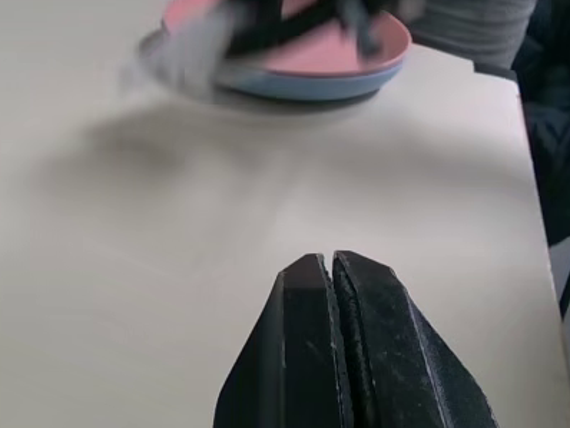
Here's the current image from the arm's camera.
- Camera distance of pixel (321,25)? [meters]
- 0.273 m.
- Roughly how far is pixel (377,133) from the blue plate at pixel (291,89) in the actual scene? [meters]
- 0.064 m.
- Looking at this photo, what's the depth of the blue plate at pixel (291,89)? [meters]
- 0.379 m.
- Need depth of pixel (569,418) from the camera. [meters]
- 0.205 m.
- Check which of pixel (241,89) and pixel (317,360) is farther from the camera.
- Pixel (241,89).
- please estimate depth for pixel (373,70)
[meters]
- 0.403 m.
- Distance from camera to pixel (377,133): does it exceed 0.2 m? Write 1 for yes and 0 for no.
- 1
